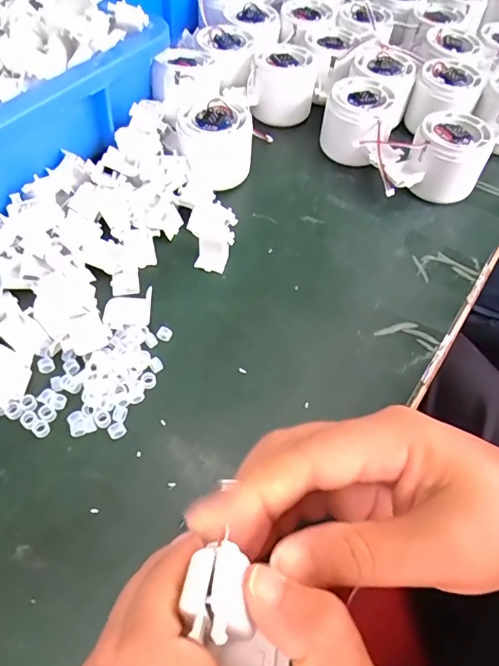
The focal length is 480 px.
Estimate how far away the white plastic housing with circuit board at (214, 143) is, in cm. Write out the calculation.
Edges: (219, 95), (219, 192)
Real size ≈ 7.7 cm
Apparent size = 192 - 95 = 97 px
Depth = focal length * real size / apparent size = 480 * 7.7 / 97 = 38.1 cm
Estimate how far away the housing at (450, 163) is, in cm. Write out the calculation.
Edges: (446, 111), (446, 205)
Real size ≈ 7.6 cm
Apparent size = 205 - 111 = 94 px
Depth = focal length * real size / apparent size = 480 * 7.6 / 94 = 38.8 cm
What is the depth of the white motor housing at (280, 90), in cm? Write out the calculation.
Edges: (283, 43), (283, 127)
Real size ≈ 7.9 cm
Apparent size = 127 - 43 = 84 px
Depth = focal length * real size / apparent size = 480 * 7.9 / 84 = 45.1 cm
